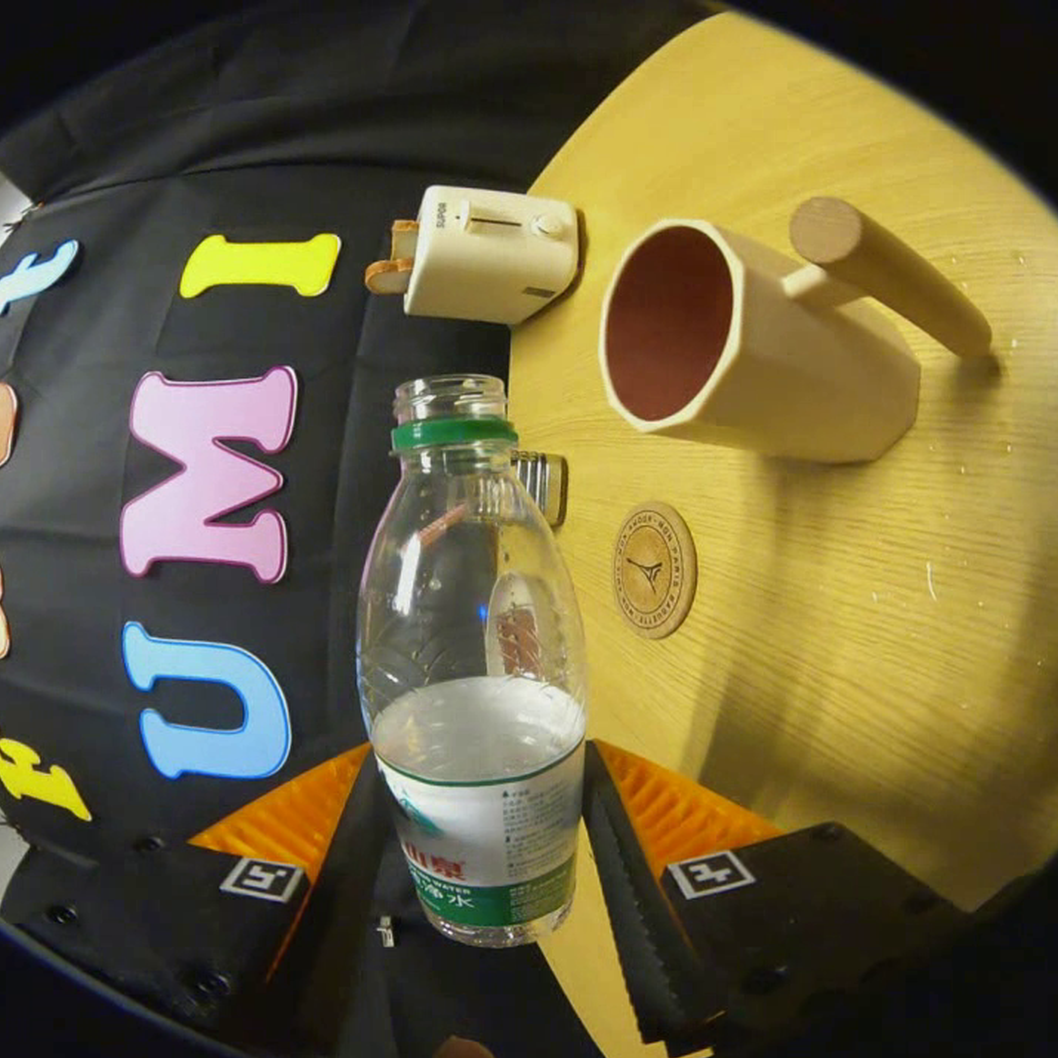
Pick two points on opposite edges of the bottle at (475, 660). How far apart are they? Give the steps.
True span ≈ 5.4 cm
Edge pixels: (357, 660), (583, 660)
Span in the image = 583 - 357 = 226 px
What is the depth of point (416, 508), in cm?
10.7
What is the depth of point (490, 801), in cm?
10.0
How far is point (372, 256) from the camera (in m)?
0.631
